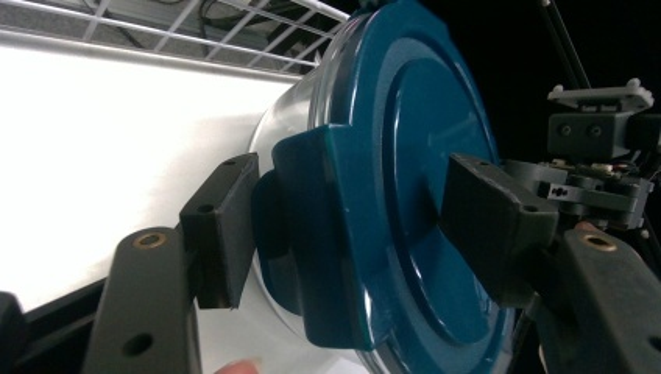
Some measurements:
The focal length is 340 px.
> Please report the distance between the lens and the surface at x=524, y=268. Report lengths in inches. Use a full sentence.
The camera is separated from the surface at x=524, y=268 by 3 inches.
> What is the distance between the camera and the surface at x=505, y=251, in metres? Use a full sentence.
The camera is separated from the surface at x=505, y=251 by 0.08 metres.
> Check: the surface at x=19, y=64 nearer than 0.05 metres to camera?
No
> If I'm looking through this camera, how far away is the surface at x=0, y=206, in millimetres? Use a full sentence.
The distance from the camera to the surface at x=0, y=206 is 95 millimetres.
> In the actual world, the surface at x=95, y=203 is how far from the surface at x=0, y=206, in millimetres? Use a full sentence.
The distance separating the surface at x=95, y=203 and the surface at x=0, y=206 is roughly 23 millimetres.
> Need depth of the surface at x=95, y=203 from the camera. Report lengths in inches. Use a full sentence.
The surface at x=95, y=203 lies at roughly 4 inches from the camera.
